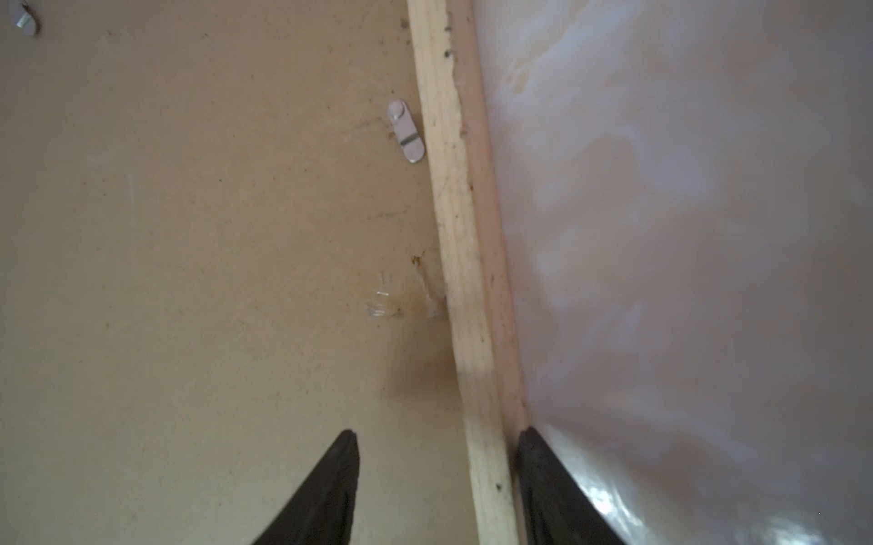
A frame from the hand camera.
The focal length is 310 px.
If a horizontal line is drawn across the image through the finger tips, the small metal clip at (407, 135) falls above it.
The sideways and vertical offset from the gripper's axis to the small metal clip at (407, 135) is 0.01 m to the left and 0.08 m up.
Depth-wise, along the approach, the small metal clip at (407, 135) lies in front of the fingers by 0.06 m.
